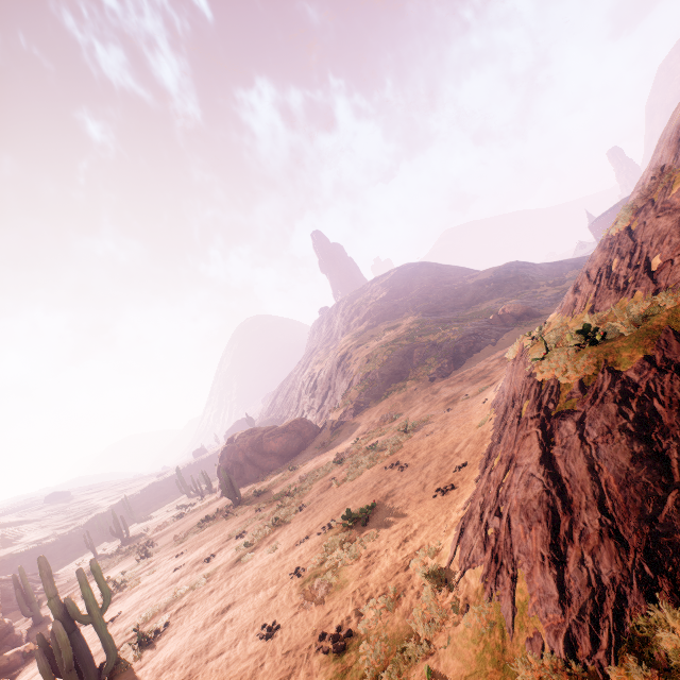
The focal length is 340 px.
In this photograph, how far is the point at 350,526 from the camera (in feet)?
37.3

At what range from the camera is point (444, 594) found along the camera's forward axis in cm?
607

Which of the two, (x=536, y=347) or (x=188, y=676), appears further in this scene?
(x=536, y=347)

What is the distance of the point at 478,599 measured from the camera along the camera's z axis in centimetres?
539

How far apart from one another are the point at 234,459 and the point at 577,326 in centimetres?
3274

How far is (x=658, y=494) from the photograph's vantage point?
4.21 metres

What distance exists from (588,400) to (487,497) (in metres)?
2.65

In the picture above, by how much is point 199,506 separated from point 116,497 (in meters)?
52.5

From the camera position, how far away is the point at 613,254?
33.8 ft

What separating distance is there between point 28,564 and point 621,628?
231 feet

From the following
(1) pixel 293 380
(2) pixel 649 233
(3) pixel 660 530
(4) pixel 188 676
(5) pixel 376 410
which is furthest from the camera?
(1) pixel 293 380

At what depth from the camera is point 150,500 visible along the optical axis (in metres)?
64.6

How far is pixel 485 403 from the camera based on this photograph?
16.5 metres

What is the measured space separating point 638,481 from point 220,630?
10308mm

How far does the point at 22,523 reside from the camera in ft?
209

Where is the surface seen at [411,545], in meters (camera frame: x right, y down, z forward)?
(1.75, 5.02, 8.30)

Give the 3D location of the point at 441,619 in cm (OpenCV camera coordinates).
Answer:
(168, 462, 561)

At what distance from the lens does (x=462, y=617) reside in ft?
17.7

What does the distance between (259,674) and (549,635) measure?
18.6 feet

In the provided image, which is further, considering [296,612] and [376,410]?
[376,410]

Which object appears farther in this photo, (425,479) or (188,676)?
(425,479)

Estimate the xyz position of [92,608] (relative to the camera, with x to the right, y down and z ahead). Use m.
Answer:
(-7.32, 7.95, 10.07)

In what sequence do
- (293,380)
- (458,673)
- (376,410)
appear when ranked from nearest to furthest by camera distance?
(458,673) → (376,410) → (293,380)
